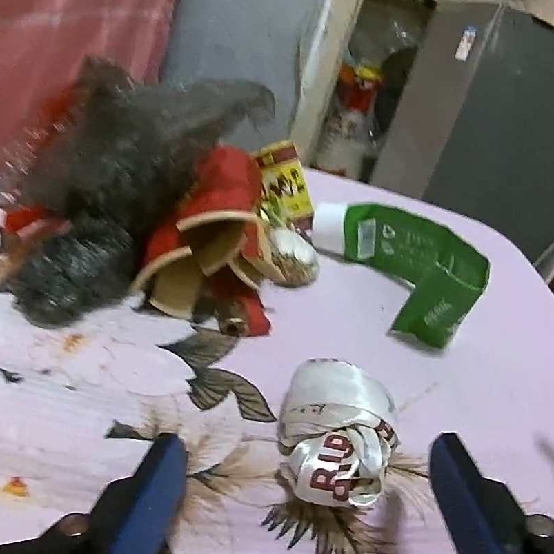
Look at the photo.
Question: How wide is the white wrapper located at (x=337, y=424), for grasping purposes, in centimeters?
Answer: about 3.8 centimeters

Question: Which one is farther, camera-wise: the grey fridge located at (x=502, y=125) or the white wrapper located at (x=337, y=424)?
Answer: the grey fridge

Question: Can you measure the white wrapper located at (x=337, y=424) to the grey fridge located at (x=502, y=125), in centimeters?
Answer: about 107.2 centimeters

